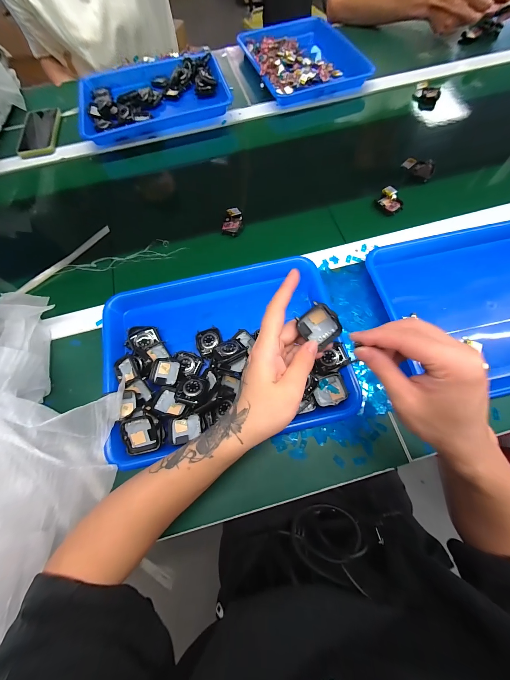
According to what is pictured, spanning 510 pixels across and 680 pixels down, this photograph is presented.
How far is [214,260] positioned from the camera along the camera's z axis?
0.492 m

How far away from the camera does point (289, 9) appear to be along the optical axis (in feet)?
3.821

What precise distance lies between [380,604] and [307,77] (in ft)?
3.171

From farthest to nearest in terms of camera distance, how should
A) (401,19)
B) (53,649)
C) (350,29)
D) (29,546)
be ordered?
(350,29)
(401,19)
(29,546)
(53,649)

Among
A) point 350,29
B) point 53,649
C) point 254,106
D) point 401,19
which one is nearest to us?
point 53,649

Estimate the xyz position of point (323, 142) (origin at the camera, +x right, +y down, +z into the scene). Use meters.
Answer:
(0.250, -0.719, 0.877)

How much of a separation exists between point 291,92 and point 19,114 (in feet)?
2.141

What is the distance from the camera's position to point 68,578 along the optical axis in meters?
0.207

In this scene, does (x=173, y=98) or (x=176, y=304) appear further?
(x=173, y=98)

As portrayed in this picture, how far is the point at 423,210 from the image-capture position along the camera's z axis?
50.2 centimetres

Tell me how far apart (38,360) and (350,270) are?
0.498 metres

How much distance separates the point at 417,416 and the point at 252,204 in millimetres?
980

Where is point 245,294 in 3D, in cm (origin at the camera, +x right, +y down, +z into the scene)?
(-1.5, -7.1, 37.7)

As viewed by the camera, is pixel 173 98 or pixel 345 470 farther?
pixel 173 98

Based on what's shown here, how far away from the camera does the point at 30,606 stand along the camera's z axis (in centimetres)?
19.7

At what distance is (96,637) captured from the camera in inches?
7.72

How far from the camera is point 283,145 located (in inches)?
33.82

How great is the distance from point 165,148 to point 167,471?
0.673 m

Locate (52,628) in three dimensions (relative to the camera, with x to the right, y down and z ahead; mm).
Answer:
(-159, 226, 189)

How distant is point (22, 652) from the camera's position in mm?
179

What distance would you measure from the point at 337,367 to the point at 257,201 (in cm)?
87.6

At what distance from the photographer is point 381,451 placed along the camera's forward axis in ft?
1.023

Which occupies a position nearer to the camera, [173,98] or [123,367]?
[123,367]
